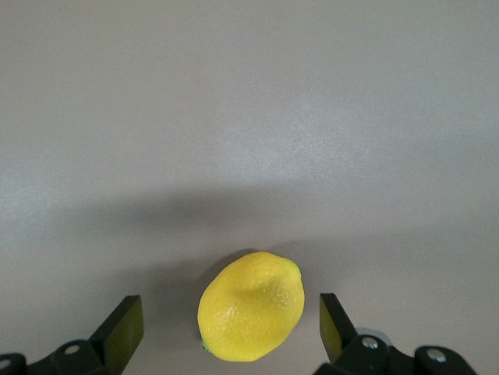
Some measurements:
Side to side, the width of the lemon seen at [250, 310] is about 8.5 cm.
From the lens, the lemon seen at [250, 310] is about 19.8 cm away.
